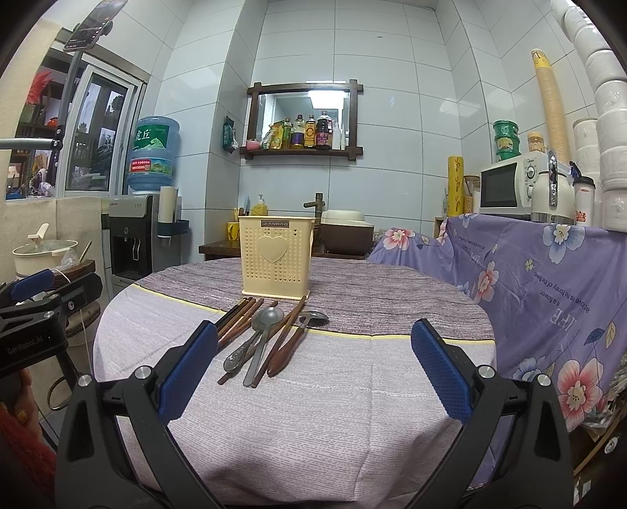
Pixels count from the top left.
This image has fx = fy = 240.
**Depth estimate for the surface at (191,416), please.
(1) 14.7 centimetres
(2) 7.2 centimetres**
(1)

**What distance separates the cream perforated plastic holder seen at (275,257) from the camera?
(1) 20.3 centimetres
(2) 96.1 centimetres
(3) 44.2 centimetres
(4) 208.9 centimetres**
(3)

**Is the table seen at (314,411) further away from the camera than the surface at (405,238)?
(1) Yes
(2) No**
(2)

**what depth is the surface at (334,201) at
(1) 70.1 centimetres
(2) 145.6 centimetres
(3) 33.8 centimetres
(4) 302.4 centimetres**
(2)

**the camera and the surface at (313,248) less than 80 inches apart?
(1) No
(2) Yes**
(2)

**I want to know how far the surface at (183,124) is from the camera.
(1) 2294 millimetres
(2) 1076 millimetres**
(2)

